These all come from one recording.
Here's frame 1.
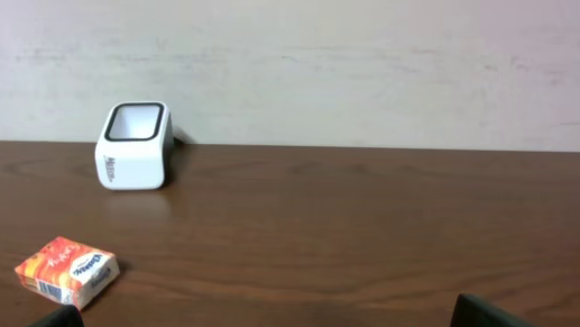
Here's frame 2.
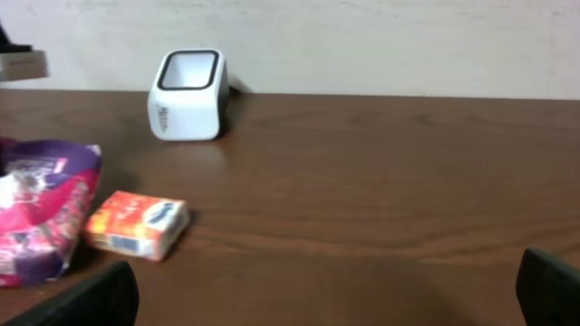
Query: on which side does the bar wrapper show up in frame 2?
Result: left
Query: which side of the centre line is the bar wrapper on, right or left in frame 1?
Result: left
